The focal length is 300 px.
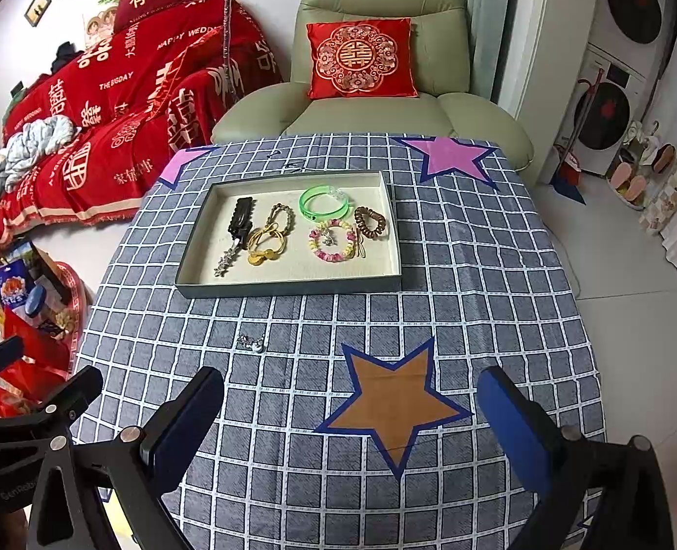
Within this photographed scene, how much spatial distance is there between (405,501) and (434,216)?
1.277 ft

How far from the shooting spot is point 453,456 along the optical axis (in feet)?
0.829

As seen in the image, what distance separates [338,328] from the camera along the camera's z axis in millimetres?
346

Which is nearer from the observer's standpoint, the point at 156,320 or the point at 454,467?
the point at 454,467

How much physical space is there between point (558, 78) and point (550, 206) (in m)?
0.706

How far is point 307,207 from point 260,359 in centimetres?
24.6

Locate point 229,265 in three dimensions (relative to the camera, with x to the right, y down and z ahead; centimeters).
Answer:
(-15.3, -1.3, 40.3)

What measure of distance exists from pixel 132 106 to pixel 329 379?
71.04 inches

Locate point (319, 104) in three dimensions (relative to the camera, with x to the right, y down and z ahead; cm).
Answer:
(-7.2, -60.7, 94.8)

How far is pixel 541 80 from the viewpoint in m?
0.819

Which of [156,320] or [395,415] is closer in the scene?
[395,415]

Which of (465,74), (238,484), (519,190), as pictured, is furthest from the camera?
(465,74)

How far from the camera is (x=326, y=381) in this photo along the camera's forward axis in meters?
0.310

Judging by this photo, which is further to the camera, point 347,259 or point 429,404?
point 347,259

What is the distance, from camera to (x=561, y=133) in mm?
1171

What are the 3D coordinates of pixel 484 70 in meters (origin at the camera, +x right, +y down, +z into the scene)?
(0.634, -0.922, 0.992)

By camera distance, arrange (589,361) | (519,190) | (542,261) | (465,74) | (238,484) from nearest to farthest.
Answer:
(238,484)
(589,361)
(542,261)
(519,190)
(465,74)

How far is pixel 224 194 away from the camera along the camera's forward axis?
0.487 metres

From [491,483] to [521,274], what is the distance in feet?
0.940

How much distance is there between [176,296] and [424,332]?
333 millimetres

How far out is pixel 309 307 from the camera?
0.363m

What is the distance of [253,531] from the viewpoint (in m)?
0.214

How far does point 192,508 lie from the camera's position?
0.224 m
